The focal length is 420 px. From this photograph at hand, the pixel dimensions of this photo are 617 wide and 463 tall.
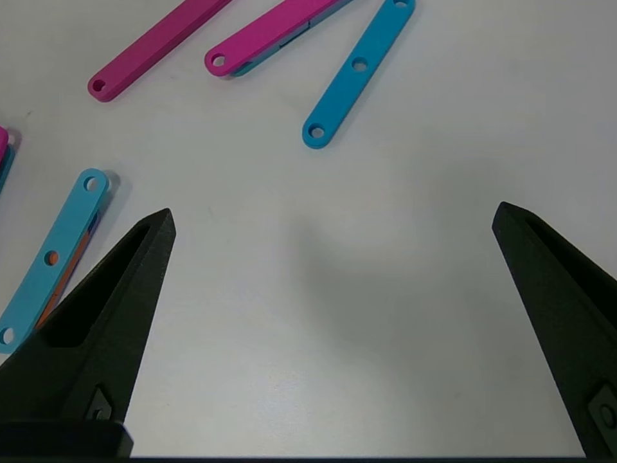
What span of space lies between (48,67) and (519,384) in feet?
1.172

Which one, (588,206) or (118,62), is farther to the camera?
(118,62)

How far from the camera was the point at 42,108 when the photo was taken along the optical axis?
0.928 feet

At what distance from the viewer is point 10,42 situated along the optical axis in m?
0.299

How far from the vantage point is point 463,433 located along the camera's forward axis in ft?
0.691

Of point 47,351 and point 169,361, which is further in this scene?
point 169,361

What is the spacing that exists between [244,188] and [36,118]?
6.23 inches

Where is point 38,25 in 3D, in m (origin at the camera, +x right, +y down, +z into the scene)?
(-0.196, -0.149, 0.300)

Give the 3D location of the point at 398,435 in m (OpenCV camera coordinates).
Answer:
(0.046, 0.105, 0.214)

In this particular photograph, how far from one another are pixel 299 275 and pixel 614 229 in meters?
0.173

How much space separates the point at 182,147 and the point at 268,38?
8.7 centimetres

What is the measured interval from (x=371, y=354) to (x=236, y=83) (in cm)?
18.7

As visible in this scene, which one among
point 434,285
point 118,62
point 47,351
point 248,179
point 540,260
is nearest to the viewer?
point 47,351

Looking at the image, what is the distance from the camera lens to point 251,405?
22.5 cm

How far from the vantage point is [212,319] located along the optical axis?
238mm

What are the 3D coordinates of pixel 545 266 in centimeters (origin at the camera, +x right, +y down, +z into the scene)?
(5.4, 0.8, 9.6)

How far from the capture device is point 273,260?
24.2 cm

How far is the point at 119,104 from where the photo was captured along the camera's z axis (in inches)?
10.91

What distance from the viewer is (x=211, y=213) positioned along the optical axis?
0.828 ft

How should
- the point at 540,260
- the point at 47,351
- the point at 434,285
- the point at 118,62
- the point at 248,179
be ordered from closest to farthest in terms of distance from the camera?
the point at 47,351 < the point at 540,260 < the point at 434,285 < the point at 248,179 < the point at 118,62

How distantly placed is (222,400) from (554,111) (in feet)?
0.824

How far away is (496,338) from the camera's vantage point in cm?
22.0
